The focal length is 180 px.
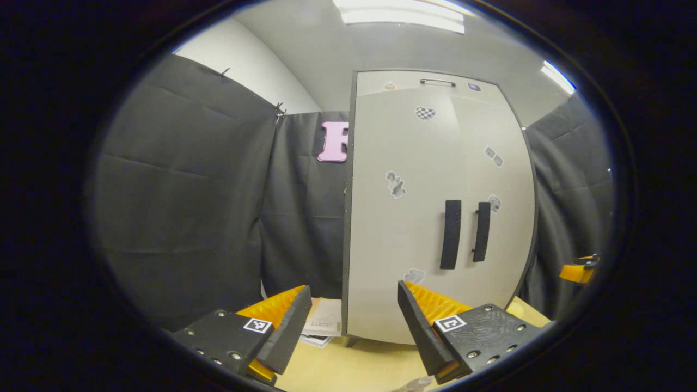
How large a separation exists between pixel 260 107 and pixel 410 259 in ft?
4.80

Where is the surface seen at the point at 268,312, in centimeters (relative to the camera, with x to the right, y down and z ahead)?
(-5.5, 9.0, 8.8)

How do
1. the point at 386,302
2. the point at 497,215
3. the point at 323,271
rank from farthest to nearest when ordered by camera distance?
the point at 323,271, the point at 386,302, the point at 497,215

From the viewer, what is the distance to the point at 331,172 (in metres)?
1.15

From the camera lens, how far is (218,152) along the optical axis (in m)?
0.77

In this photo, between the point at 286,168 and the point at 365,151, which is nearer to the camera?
the point at 365,151

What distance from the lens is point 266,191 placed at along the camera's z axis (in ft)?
3.68

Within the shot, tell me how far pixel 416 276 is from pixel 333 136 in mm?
1142

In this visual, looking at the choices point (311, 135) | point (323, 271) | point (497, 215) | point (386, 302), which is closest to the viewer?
point (497, 215)

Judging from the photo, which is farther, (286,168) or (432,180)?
(286,168)

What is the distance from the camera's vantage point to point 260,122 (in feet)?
3.55

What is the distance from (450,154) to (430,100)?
20.1 centimetres

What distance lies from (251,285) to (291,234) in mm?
502

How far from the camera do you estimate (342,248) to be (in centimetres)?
105.2

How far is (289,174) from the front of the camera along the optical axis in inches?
45.29

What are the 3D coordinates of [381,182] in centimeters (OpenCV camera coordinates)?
(8.5, -4.9, 43.5)

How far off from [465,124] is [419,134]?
0.490 ft

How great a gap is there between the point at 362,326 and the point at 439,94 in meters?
0.85

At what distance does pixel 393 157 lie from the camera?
43.0 cm

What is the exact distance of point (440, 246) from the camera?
382 millimetres

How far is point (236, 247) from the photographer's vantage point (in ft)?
2.82

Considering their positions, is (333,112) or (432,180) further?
(333,112)

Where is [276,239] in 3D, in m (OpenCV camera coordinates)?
(-0.480, 0.306, 1.067)
